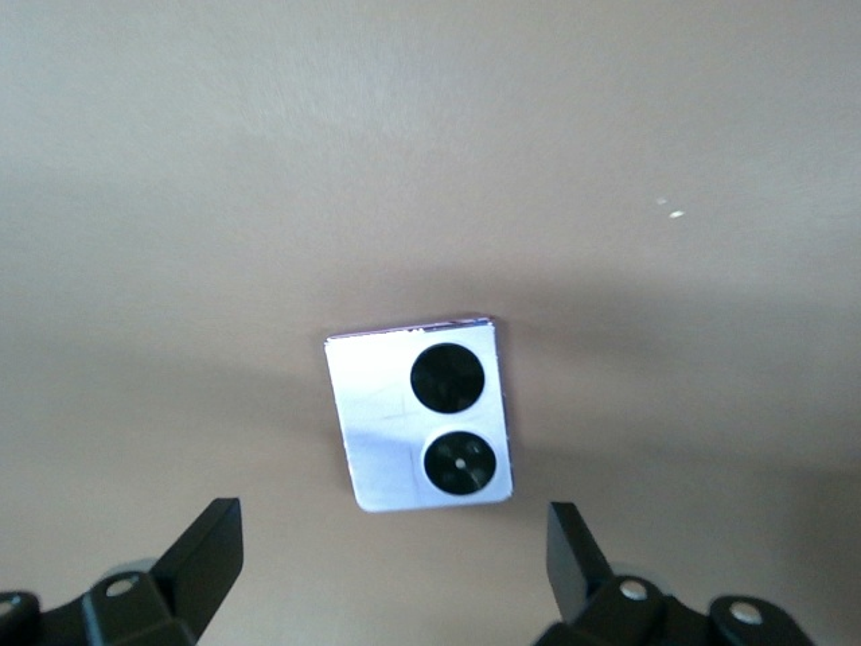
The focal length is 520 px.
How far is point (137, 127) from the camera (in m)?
0.231
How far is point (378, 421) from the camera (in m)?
0.236
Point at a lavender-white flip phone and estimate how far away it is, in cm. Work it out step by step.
Position in the image: (419, 413)
Edge pixels: (408, 327), (431, 508)
Span in the image = √((431 - 408)² + (508 - 327)²) = 182 px
Actual span ≈ 8.6 cm
Distance from the camera = focal length · actual span / span in the image = 520 · 8.6 / 182 = 24.6 cm
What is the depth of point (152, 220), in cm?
23.9
